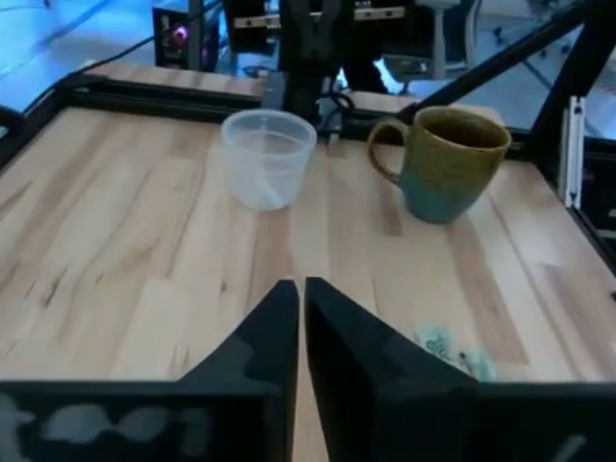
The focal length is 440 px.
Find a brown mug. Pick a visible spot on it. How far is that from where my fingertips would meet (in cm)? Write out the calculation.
Where the fingertips would meet: pixel (306, 299), depth: about 11.0 cm
Brown mug: pixel (445, 161), depth: about 45.7 cm
Ahead = object depth - fingertip depth = 45.7 - 11.0 = 34.7 cm
Right of the fingertips: about 17.8 cm
Down from the fingertips: about -8.3 cm
Distance = sqrt(ahead^2 + right^2 + down^2) = sqrt(34.7^2 + 17.8^2 + (-8.3)^2) = 39.9 cm
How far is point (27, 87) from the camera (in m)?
2.674
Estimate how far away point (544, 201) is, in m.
0.589
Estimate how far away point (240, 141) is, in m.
0.524
